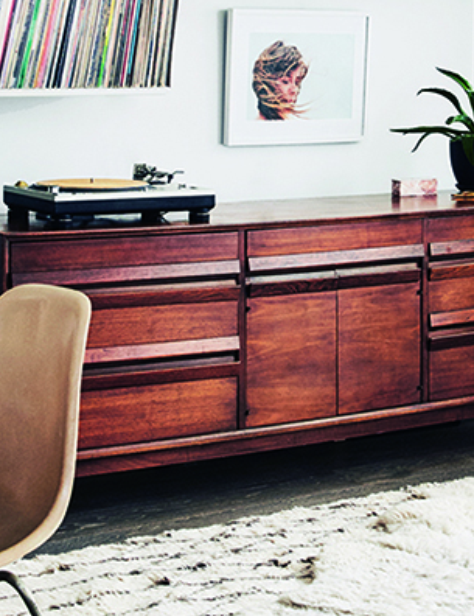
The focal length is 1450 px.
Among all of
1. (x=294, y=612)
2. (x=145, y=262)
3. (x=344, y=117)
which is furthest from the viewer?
(x=344, y=117)

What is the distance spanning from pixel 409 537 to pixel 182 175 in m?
1.47

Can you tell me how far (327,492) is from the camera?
4465 mm

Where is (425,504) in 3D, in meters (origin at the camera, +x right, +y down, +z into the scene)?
(0.54, 0.57, 4.22)

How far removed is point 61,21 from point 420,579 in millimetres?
1872

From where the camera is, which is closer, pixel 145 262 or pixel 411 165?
pixel 145 262

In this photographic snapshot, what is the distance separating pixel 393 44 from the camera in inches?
203

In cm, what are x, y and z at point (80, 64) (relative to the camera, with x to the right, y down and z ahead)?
(-46, -72, 428)

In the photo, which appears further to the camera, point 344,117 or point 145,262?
point 344,117

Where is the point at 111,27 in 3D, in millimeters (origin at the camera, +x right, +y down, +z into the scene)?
(-374, -831, 4290)

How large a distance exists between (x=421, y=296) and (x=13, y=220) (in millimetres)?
1337

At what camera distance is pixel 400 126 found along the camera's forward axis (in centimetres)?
522

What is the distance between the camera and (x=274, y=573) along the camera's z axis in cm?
376

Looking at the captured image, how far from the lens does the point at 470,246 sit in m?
4.72

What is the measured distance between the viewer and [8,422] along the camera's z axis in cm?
279

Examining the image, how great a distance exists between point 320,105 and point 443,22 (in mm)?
648

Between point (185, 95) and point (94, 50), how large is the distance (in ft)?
1.77

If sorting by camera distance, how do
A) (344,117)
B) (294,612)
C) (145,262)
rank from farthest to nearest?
(344,117), (145,262), (294,612)

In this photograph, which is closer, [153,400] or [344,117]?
[153,400]

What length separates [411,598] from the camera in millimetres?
3576

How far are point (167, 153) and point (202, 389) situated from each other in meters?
0.90

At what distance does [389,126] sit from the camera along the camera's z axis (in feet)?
17.1

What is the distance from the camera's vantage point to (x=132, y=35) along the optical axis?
4.33m
